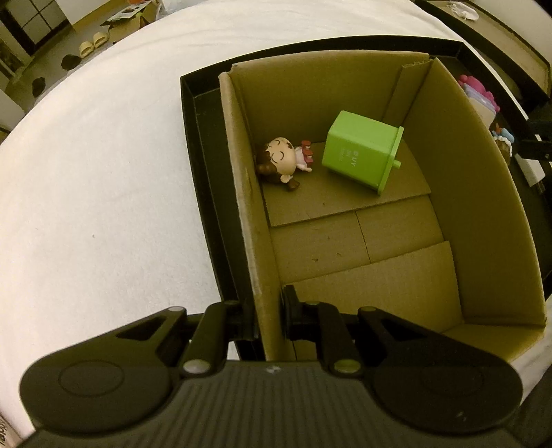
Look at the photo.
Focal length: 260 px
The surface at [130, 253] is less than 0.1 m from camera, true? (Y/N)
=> N
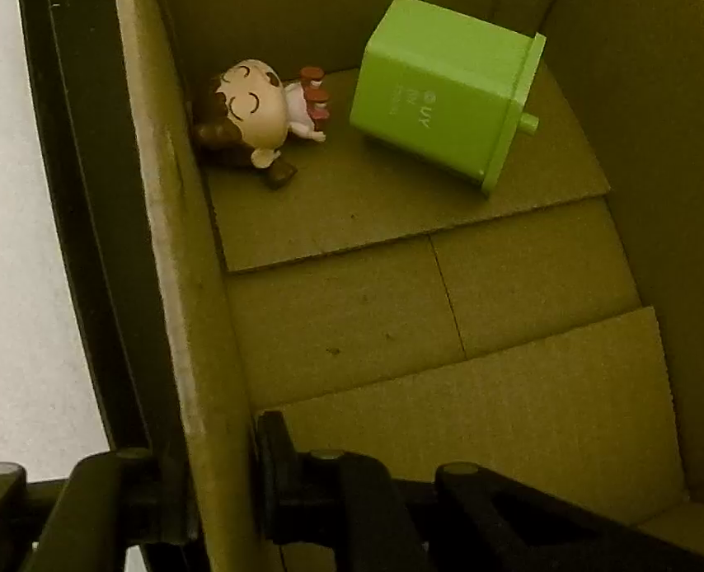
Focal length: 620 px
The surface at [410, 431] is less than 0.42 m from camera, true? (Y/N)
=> Y
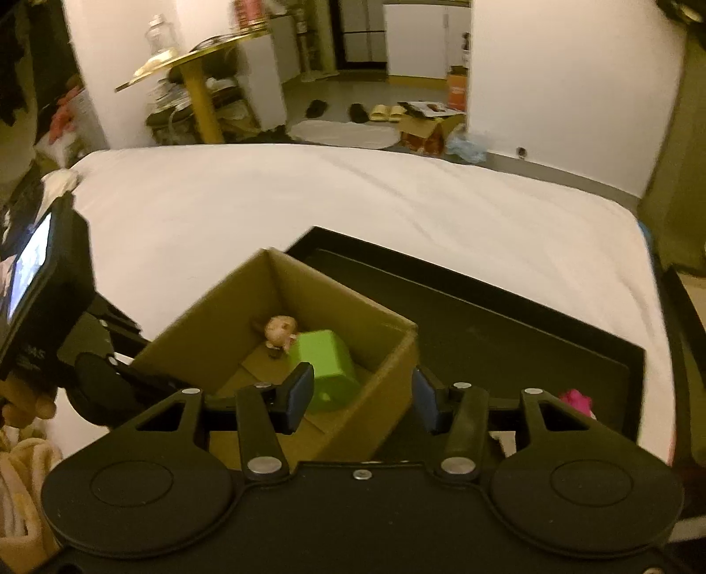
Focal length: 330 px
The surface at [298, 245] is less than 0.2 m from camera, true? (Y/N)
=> N
